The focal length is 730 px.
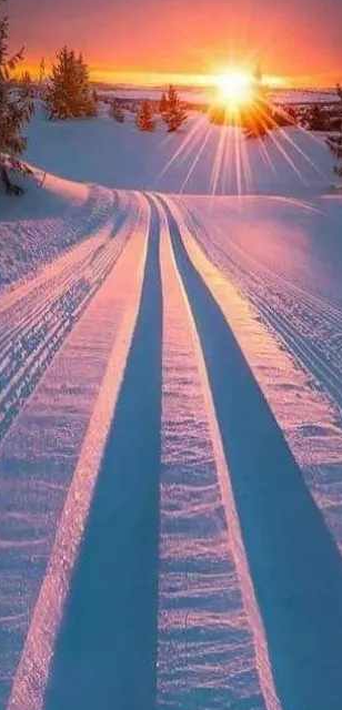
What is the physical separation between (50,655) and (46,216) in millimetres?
15436

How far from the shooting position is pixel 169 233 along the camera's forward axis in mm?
16153

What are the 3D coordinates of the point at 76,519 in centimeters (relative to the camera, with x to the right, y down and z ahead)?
(-46, 80, 357)

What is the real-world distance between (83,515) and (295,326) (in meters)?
4.90

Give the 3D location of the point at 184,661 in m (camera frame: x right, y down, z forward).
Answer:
(0.05, 1.10, 2.66)

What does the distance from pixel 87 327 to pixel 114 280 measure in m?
2.74

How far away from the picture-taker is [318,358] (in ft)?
21.9

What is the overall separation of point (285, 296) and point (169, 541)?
22.6 ft

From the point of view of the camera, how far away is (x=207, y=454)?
172 inches

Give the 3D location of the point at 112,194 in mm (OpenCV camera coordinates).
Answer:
(-2019, -5558, 25167)

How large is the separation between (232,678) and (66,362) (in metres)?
3.81

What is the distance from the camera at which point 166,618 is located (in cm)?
288

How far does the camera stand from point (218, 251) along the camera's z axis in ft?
46.3

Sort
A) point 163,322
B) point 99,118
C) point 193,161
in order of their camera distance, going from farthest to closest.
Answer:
point 99,118 > point 193,161 > point 163,322

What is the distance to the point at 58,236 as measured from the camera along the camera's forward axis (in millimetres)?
14457

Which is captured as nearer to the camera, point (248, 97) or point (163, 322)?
point (163, 322)

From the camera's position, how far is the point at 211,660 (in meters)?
2.67

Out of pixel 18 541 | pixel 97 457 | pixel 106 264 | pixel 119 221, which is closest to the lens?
pixel 18 541

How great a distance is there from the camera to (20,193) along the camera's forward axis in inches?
748

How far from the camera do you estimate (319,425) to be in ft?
16.2

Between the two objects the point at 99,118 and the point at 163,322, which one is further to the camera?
the point at 99,118

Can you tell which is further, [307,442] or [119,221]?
[119,221]

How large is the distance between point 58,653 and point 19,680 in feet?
0.61
